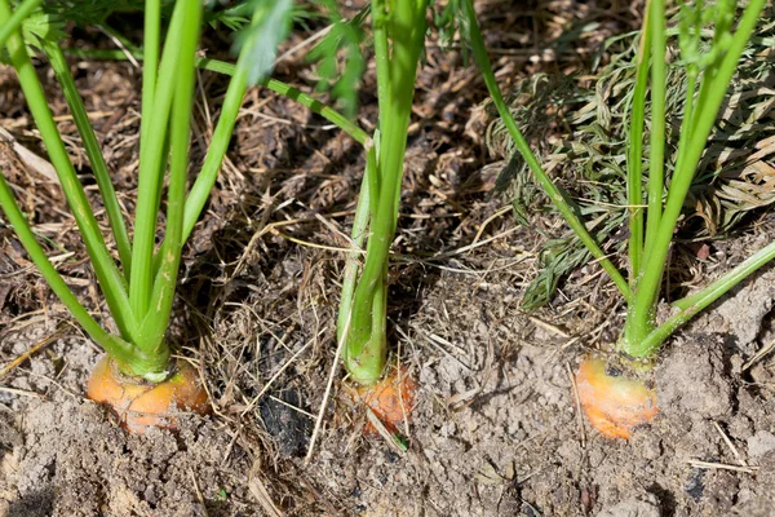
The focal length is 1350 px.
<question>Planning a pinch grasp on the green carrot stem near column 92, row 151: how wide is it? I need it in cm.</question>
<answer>0.4</answer>
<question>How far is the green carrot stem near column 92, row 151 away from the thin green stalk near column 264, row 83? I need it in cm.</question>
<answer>6.2</answer>
